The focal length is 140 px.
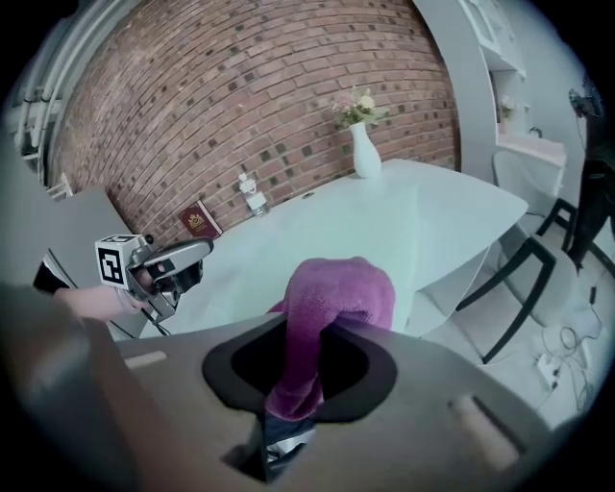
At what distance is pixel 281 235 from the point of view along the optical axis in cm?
43.9

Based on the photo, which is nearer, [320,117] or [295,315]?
[295,315]

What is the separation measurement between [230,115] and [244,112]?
66 mm

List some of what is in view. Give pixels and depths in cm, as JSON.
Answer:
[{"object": "board", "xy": [371, 225], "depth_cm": 30.0}, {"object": "cloth", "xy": [335, 301], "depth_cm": 8.5}]

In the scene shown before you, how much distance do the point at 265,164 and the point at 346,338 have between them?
2.318ft

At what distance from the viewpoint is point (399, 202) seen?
31.9 cm

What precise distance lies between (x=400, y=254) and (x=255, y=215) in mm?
686

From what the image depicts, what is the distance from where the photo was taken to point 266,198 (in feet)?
2.283

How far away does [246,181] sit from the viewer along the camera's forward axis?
57.9cm

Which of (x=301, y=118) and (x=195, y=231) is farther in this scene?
(x=195, y=231)

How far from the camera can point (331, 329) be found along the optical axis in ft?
0.249

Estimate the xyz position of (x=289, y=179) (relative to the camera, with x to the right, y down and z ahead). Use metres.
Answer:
(-0.067, -0.299, 0.657)

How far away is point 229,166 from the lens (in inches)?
23.23

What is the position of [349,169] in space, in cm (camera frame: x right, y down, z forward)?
(22.4, -35.7, 65.5)

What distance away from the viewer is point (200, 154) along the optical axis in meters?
0.535

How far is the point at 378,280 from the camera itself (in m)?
0.095

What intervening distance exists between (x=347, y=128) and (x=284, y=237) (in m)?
0.583

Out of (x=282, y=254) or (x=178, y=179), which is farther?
(x=178, y=179)
